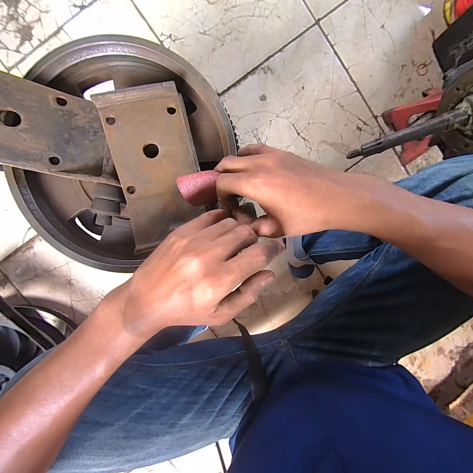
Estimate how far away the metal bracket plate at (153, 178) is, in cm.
26.9
